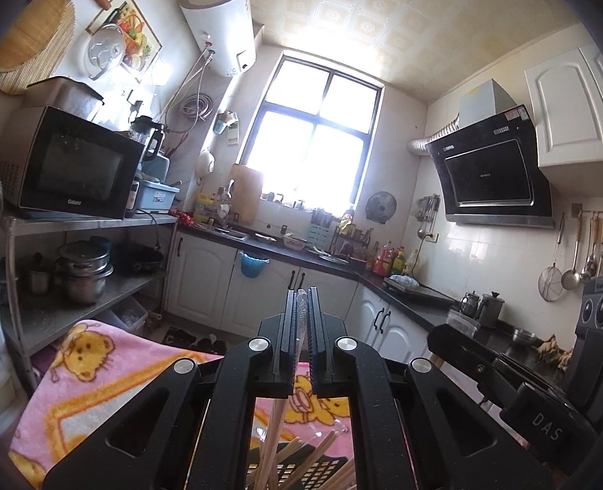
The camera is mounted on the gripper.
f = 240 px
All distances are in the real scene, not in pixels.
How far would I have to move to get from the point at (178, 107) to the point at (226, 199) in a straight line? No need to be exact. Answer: 82 centimeters.
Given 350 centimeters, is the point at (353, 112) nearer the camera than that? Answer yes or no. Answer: Yes.
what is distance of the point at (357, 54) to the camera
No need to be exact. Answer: 172 centimeters.
